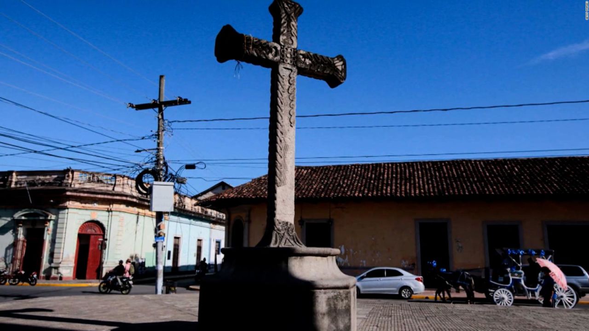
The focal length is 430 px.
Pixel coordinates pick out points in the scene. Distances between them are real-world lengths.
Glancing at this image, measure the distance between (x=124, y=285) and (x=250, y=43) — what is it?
13.5m

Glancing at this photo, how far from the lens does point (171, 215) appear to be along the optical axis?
3203cm

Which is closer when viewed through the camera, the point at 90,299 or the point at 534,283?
the point at 90,299

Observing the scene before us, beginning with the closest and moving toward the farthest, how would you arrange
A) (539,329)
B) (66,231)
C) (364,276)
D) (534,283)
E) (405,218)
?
1. (539,329)
2. (534,283)
3. (364,276)
4. (405,218)
5. (66,231)

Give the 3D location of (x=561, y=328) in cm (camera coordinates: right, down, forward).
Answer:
(417, 256, 668)

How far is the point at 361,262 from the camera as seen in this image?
19.9 meters

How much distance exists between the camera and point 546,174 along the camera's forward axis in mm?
19750

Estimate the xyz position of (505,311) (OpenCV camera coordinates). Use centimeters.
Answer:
(445, 309, 902)

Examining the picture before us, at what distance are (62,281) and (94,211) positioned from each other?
4076 millimetres

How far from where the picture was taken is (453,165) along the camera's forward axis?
72.6 feet

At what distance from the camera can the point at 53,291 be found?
58.0 ft

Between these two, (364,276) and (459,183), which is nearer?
(364,276)

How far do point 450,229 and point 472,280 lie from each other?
5.20 meters

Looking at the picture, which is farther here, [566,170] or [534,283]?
[566,170]

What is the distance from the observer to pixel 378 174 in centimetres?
2211

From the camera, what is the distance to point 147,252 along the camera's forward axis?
28.3 meters

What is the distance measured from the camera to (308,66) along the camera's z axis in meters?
6.00

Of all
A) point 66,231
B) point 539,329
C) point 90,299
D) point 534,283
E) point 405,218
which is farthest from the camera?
point 66,231

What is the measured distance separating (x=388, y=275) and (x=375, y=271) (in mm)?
499

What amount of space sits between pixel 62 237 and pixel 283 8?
74.7 feet

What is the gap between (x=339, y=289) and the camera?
4.58m

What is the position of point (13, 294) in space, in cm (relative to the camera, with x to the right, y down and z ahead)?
(-1016, 467, 1544)

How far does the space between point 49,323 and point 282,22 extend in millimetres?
5699
